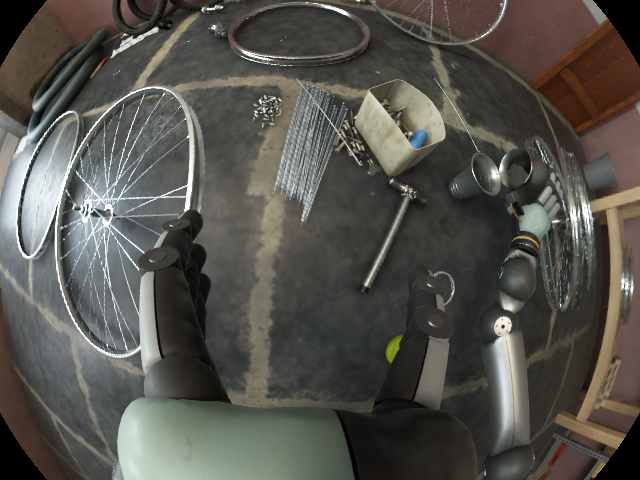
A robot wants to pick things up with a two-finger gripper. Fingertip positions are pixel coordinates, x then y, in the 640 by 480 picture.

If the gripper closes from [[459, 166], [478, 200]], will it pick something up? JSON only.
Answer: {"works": true}

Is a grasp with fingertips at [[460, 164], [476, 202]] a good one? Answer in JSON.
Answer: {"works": true}

